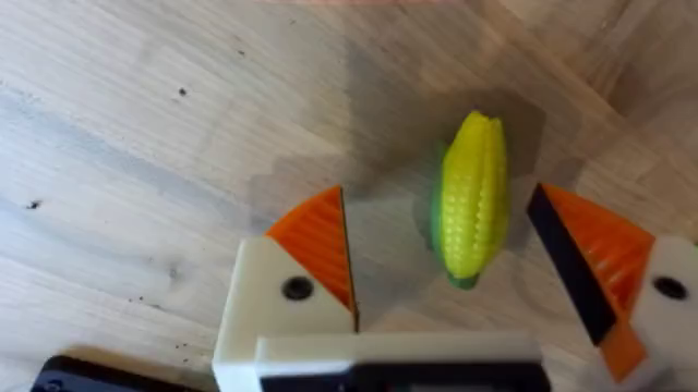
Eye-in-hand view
**Question:** Camera distance of the point at (34,43)? No need to be exact.
**Answer:** About 163 mm from the camera.

**Question:** How far is the vegetable near (472,198) from where the picture was taken? No need to be exact.
**Answer:** Roughly 185 mm from the viewpoint.

**Question:** Checking: how far is the point at (663,163) from my camera right now? No need to be exact.
**Answer:** The camera is 227 mm from the point at (663,163).

**Question:** Is the point at (411,239) more than 400 mm from where the picture was taken? Answer yes or no.
**Answer:** no

**Question:** What's the as-the-crow-flies distance from the point at (663,163) to the vegetable near (472,198)? No need to be exact.
**Answer:** My estimate is 130 mm.

**Question:** I'd like the distance from the camera to the point at (99,280). No need to be exact.
**Answer:** That's 213 mm.

**Question:** What's the distance from my viewpoint to the point at (183,283)? No need to be exact.
**Answer:** It's 220 mm away.

